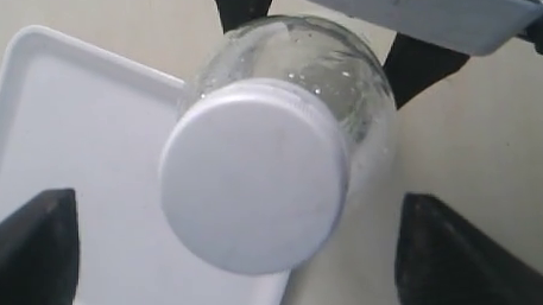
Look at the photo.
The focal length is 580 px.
If the end effector should aim straight at the cap at pixel (254, 175), what in-plane move is needed? Answer in centimetres. Just the number. Positive means left and down.
Answer: -0.2, -1.1
Figure out whether the tray at pixel (63, 154) lies left or right of the hand.
Answer: left
Going 40 cm along the direction the fingers point: short of the tray at pixel (63, 154) still? Answer yes or no.
Answer: No
